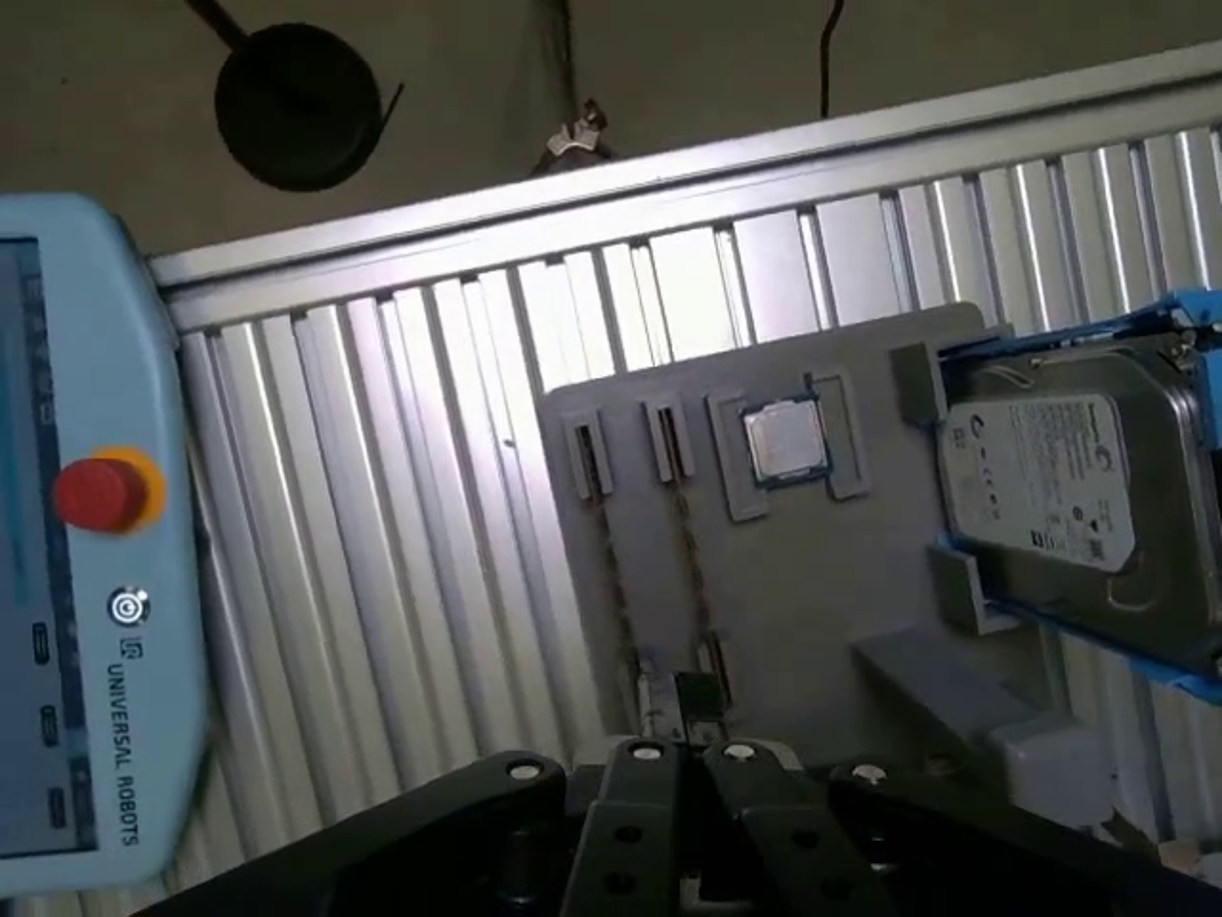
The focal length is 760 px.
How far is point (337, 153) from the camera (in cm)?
111.1
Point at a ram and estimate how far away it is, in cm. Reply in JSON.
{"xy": [695, 570], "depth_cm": 34.4}
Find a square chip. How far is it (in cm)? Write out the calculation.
Position in the image: (781, 440)
Edge pixels: (778, 401), (793, 478)
Size in pixels = √((793 - 778)² + (478 - 401)²) = 78 px
True size ≈ 3.5 cm
Distance from the camera = focal length × true size / size in pixels = 760 × 3.5 / 78 = 34.1 cm
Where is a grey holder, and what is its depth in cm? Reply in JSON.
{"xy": [841, 554], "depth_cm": 34.8}
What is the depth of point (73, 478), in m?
0.29
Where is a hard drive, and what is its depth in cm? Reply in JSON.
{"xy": [1070, 488], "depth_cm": 25.4}
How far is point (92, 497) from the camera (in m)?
0.29
